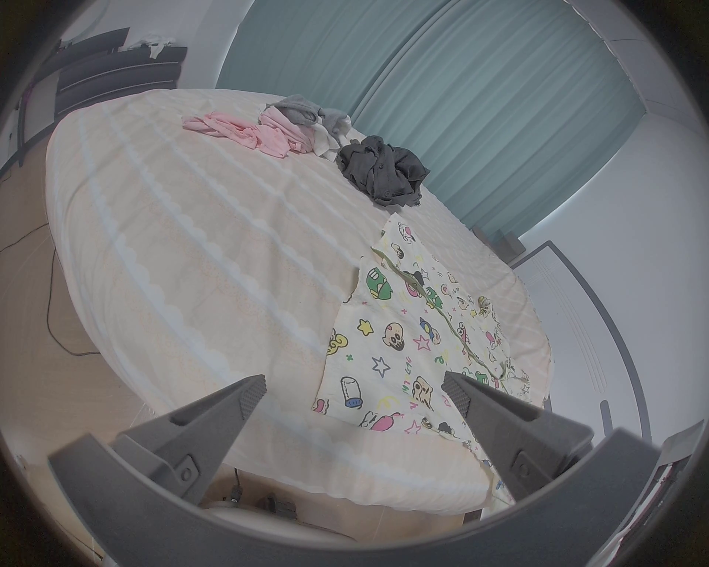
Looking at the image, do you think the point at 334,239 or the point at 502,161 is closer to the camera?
the point at 334,239

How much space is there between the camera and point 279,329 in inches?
7.03

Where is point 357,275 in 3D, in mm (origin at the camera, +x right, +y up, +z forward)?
(6, 12, 287)

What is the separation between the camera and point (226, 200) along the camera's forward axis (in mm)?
221

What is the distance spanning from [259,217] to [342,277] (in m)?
0.14

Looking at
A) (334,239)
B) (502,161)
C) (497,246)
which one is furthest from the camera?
(497,246)

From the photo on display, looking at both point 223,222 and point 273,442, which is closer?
point 273,442

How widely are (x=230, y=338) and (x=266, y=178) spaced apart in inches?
10.98

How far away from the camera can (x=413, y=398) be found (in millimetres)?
208

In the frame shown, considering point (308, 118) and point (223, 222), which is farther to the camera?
point (308, 118)

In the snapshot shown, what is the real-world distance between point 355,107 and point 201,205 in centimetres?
157.2

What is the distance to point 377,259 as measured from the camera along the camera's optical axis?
1.115 feet

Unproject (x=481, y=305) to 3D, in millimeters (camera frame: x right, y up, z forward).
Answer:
(384, -67, 507)

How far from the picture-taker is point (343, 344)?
204 mm

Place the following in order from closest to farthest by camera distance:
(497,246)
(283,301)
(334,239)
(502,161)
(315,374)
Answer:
(315,374)
(283,301)
(334,239)
(502,161)
(497,246)

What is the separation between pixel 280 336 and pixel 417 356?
192 mm

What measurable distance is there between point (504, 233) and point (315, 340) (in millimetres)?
1960

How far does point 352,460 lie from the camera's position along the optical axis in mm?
145

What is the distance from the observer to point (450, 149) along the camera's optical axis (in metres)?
1.16

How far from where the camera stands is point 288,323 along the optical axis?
18.7 cm

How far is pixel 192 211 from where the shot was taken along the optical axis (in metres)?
0.18

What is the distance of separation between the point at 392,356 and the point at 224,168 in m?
0.39

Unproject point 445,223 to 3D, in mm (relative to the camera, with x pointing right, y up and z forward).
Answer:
(445, 294, 855)
